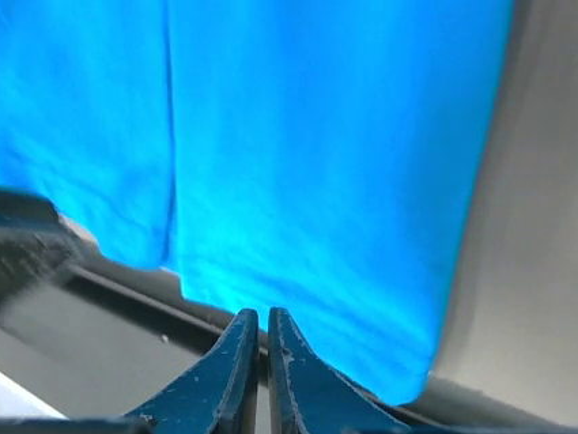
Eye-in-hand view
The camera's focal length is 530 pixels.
What's the range from the camera to the surface at x=301, y=400? I need it in cm. -> 8.2
is the surface at x=453, y=233 closer than 30 centimetres to the camera -> Yes
Find which of the surface at x=230, y=104 and the surface at x=153, y=219 lies farther from the camera. -> surface at x=153, y=219
Say which is more distant from the camera: the surface at x=261, y=378 or the surface at x=554, y=162. -> surface at x=261, y=378
i need the depth for the surface at x=331, y=189
I need it in cm. -> 16.4
